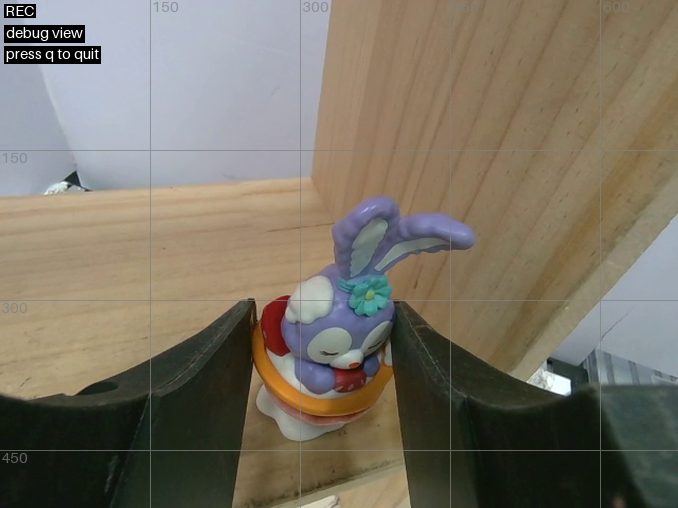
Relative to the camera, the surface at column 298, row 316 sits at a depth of 12 cm.
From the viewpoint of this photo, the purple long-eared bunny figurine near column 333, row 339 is 12 cm away.
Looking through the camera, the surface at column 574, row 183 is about 10 cm away.
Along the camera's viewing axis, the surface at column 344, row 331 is 12 cm out.
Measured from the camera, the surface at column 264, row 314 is 14 cm away.
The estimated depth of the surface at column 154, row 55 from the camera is 45 cm.
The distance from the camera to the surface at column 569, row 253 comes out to 10 cm.
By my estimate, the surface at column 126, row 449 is 6 cm from the camera.
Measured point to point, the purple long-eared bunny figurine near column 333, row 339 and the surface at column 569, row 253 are 7 cm apart.
